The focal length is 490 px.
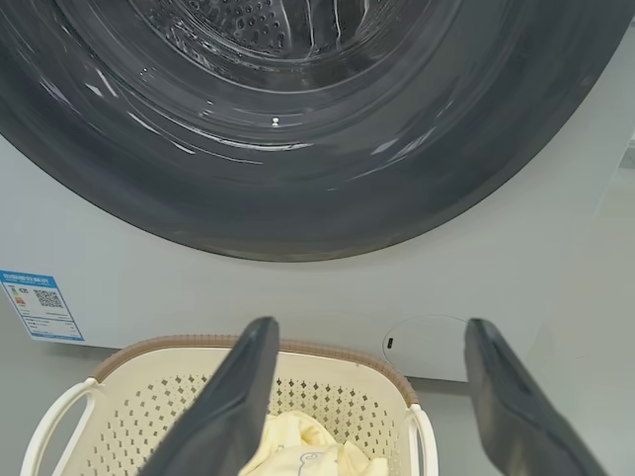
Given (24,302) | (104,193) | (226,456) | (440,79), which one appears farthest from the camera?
(24,302)

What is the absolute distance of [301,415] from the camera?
46.1 cm

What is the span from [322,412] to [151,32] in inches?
14.41

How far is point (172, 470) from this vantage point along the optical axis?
7.3cm

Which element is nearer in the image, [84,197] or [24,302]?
[84,197]

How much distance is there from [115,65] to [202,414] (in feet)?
1.194

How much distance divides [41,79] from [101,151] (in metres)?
0.062

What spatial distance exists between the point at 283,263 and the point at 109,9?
0.812 feet

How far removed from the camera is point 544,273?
0.444 meters

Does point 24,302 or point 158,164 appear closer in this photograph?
point 158,164

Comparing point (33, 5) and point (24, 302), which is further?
point (24, 302)

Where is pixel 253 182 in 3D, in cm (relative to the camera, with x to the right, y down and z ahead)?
(-5.0, -4.3, 39.3)

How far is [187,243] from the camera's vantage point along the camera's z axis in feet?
1.414

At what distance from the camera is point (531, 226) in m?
0.415

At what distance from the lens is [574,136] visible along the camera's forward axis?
0.359m

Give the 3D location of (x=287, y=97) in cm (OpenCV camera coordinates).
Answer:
(-2.3, -11.2, 40.0)

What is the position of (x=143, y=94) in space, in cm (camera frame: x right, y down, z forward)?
(-13.2, -10.9, 39.2)

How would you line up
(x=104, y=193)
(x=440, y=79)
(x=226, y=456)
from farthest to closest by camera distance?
(x=104, y=193)
(x=440, y=79)
(x=226, y=456)

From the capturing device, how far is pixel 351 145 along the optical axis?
37.5 cm

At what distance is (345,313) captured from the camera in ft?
1.679

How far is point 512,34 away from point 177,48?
0.822ft

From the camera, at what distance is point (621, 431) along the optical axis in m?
0.536
